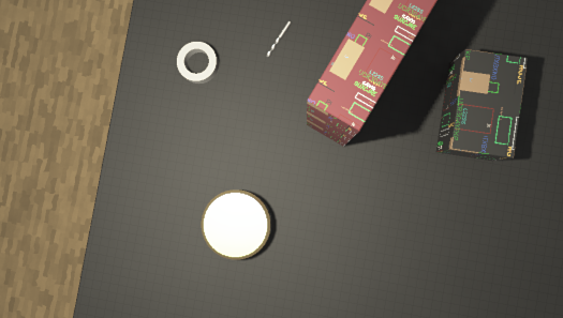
How far off is the surface at <482, 117> from whoever took this picture? I need it in mm. Around 584 millimeters.
Is the box at pixel <393, 16> further away from the camera than the can at pixel <236, 224>? Yes or no? No.
Is the surface at <345, 99> nearer to the camera than the surface at <523, 271>, or the other way round? The surface at <345, 99>.
Which is nearer to us in this shot, the surface at <463, 151> or the surface at <2, 29>? The surface at <463, 151>.
From the camera's point of view, is the surface at <312, 282> more than 300 millimeters away? Yes or no? Yes.
